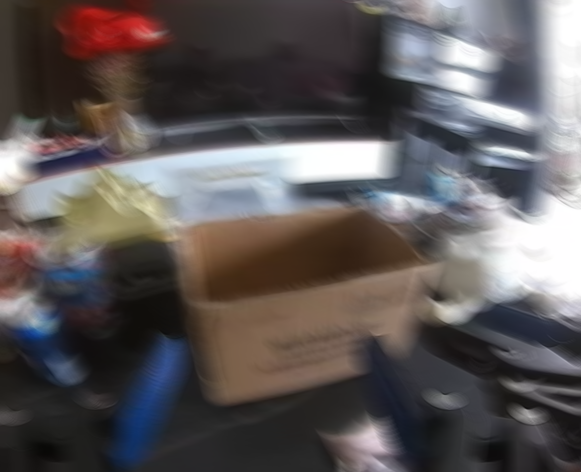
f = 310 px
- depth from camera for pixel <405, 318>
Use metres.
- About 0.31m.
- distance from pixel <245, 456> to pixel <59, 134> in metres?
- Roughly 1.73m.
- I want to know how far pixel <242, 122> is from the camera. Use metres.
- Approximately 1.58m.
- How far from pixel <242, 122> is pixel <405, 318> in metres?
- The distance is about 1.49m.
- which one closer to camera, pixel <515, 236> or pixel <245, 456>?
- Pixel <245, 456> sits closer.
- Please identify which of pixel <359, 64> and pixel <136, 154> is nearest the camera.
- Pixel <136, 154> is closer to the camera.
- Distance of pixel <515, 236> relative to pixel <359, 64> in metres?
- Around 1.47m, point to point.
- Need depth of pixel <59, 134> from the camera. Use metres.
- About 1.27m.
